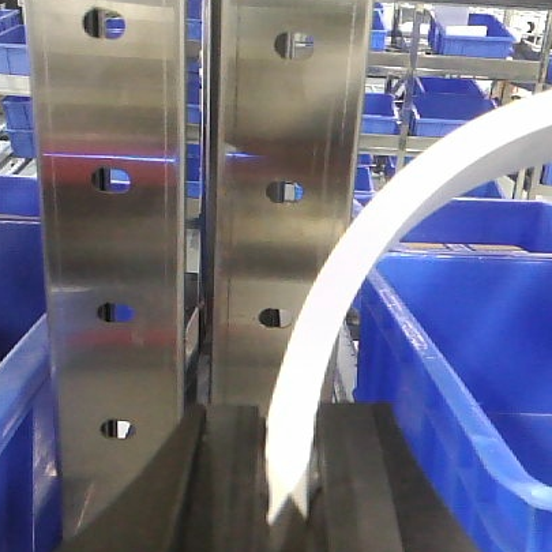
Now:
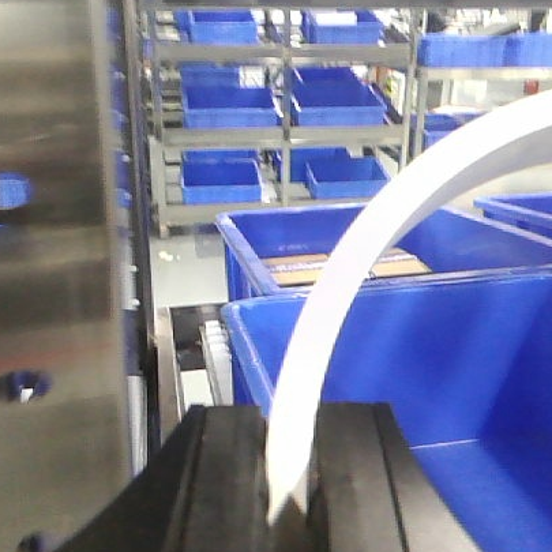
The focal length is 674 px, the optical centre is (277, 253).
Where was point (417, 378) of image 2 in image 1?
[527, 349]
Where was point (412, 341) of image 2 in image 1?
[526, 313]
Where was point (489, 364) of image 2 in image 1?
out of view
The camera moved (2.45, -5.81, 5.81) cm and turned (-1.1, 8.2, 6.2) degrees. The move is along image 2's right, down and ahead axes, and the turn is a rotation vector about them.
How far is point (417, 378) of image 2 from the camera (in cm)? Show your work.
In image 1: (527, 349)
Lens distortion: small
Corrected for the turn = (527, 349) rotated by (1.1, -8.2, -6.2) degrees = (430, 311)
Shift in y = 311 - 378 = -67 px
Pixels from centre = 311 - 253 = 58 px
Depth = (focal length * move down - pixels from centre * move ahead) / shift = (674 * (-5.81) - 58 * 5.81) / (-67) = (-3915.94 - 336.98) / (-67) = -4252.92 / (-67) = 63.5 cm
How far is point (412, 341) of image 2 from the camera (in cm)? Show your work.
In image 1: (526, 313)
Lens distortion: small
Corrected for the turn = (526, 313) rotated by (1.1, -8.2, -6.2) degrees = (425, 277)
Shift in y = 277 - 341 = -64 px
Pixels from centre = 277 - 253 = 24 px
Depth = (focal length * move down - pixels from centre * move ahead) / shift = (674 * (-5.81) - 24 * 5.81) / (-64) = (-3915.94 - 139.44) / (-64) = -4055.38 / (-64) = 63.4 cm
